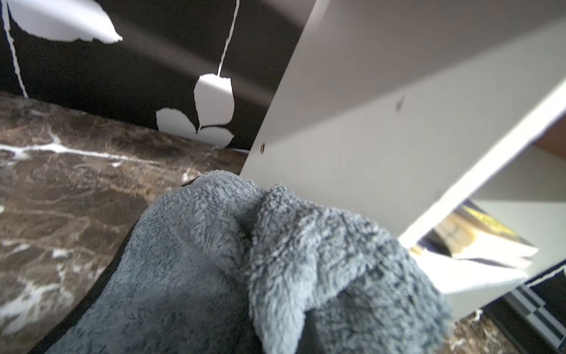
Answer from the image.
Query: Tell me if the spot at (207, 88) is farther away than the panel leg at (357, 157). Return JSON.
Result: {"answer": true}
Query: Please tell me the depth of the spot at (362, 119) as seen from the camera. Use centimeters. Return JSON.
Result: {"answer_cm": 10.1}
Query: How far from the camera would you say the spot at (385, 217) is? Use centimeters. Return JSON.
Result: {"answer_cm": 8.4}
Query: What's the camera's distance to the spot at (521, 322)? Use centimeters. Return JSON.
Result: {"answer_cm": 33.9}
